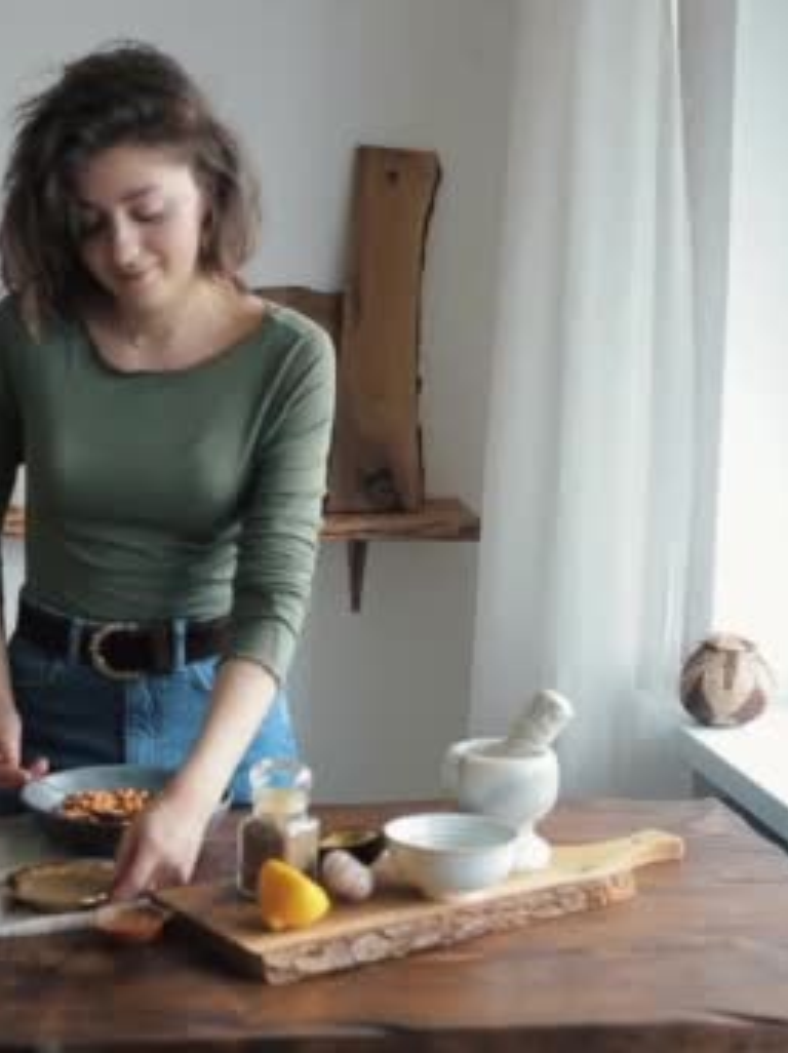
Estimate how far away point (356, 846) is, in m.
1.597
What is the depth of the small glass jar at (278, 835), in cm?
152.1
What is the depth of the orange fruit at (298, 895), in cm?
141.8
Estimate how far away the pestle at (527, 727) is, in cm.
161.4
